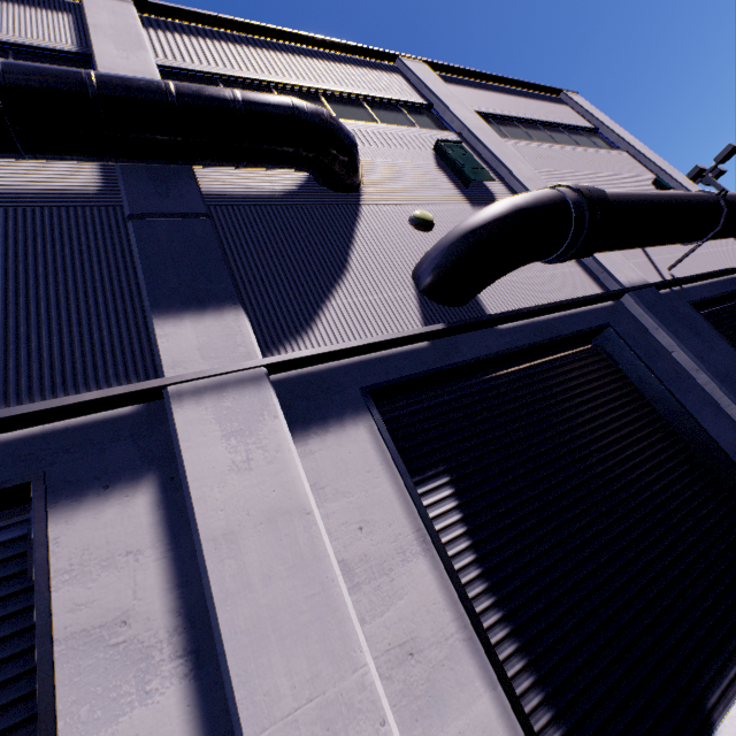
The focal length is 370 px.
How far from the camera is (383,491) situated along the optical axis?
12.3 ft

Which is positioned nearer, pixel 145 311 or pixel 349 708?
pixel 349 708

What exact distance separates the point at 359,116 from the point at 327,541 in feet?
31.1

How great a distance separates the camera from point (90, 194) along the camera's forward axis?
15.9 ft

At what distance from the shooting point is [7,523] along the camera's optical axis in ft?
9.98

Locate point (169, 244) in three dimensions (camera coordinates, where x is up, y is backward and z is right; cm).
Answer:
(151, -449, -242)

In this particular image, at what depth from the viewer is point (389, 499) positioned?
146 inches

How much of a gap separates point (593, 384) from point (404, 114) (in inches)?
330

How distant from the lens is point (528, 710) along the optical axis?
3.29 metres

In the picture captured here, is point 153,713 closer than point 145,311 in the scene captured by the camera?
Yes

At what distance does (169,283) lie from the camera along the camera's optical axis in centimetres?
417

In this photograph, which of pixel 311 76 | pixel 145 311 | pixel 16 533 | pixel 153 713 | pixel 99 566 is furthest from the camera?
pixel 311 76

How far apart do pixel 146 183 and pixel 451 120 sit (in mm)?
8384

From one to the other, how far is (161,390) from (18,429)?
43.8 inches

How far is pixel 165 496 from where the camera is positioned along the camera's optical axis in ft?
10.4

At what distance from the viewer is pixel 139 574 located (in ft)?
9.29

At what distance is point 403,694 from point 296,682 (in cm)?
90

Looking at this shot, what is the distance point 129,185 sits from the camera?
486 centimetres

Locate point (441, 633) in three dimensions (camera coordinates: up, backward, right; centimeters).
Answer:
(-229, -318, 63)

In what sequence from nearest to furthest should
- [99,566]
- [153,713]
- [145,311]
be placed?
1. [153,713]
2. [99,566]
3. [145,311]

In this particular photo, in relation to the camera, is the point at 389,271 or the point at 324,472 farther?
the point at 389,271

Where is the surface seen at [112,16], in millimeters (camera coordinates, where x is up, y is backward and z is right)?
(7074, -7410, -5152)

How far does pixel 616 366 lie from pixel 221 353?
6494mm
